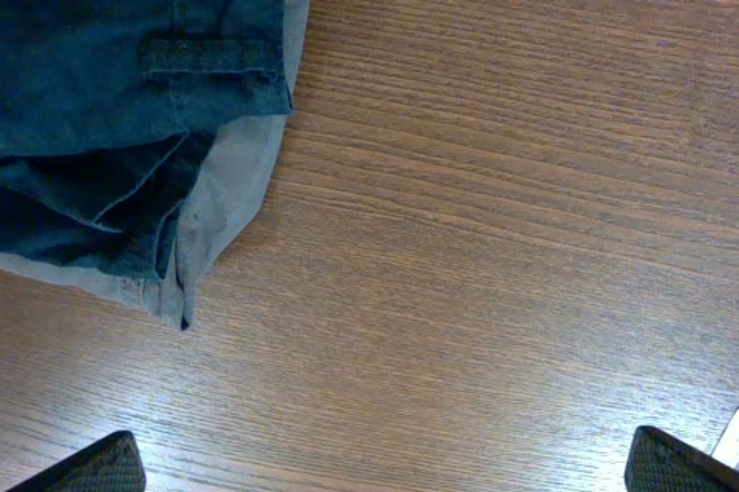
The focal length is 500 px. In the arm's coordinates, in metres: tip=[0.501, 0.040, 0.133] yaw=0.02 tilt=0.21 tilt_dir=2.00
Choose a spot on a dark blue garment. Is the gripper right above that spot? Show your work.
Dark blue garment: pixel (67, 97)
Spot straight below the gripper: (413, 274)
Error right in the image ≈ -0.119 m
Error up in the image ≈ 0.071 m
Image right, in the arm's axes = (cos(yaw), sin(yaw)) = (cos(0.02), sin(0.02)) = (1.000, 0.020)
Image up, in the arm's axes = (-sin(yaw), cos(yaw)) = (-0.020, 1.000)
Move = error right × image right + error up × image up = -0.119 × (1.000, 0.020) + 0.071 × (-0.020, 1.000) = (-0.120, 0.069) m
Goal = tip + move = (0.501, 0.040) + (-0.120, 0.069) = (0.381, 0.109) m
Length of the move = √((-0.120)² + 0.069²) = 0.138 m
Lined up (within 0.02 m)? 0.138 ≥ 0.02, so no
